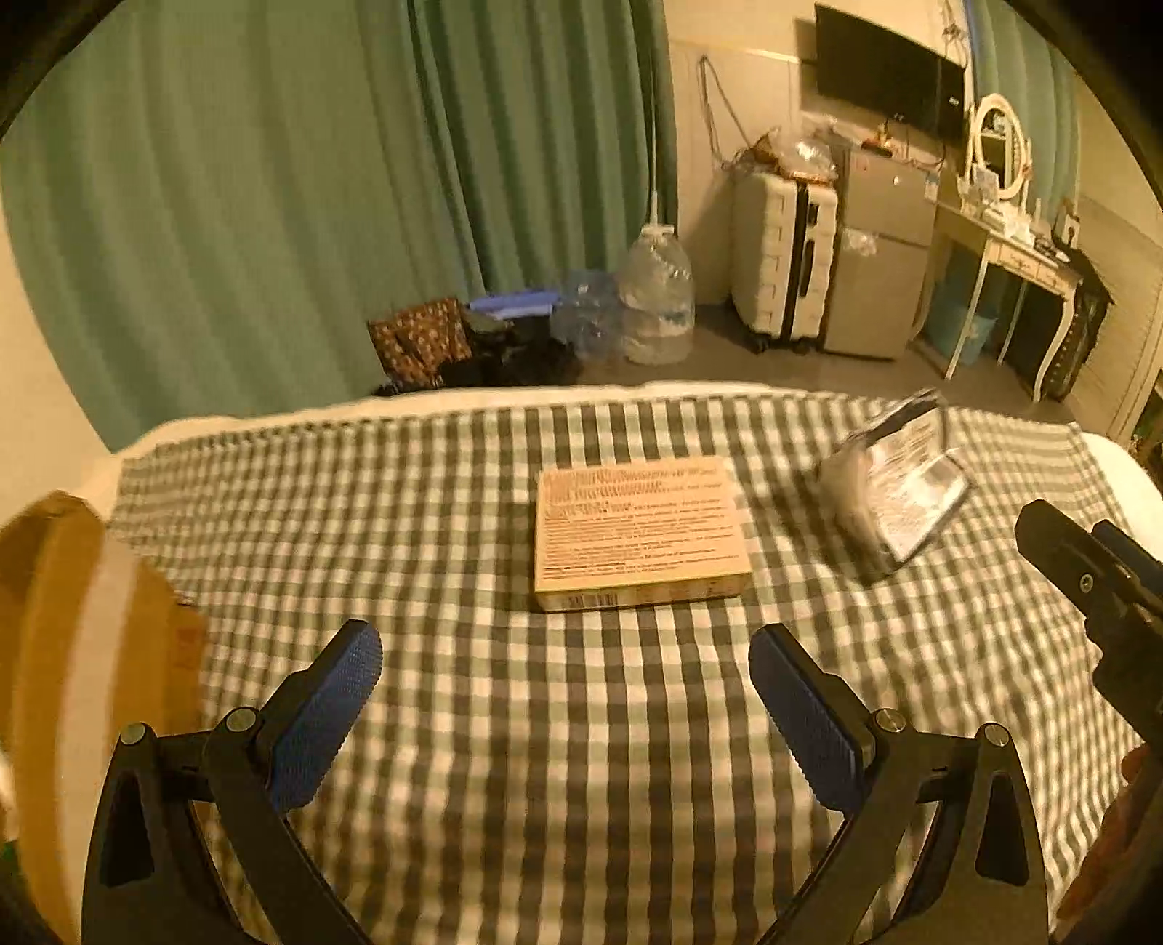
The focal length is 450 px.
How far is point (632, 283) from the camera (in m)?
1.21
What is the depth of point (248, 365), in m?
0.68
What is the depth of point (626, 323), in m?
1.29
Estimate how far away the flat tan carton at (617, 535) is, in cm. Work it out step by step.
Real span ~ 10.1 cm
Edges: (534, 544), (742, 523)
Span in pixels = sqrt((742 - 534)**2 + (544 - 523)**2) = 209 px
Depth = focal length * real span / span in pixels = 450 * 10.1 / 209 = 21.7 cm
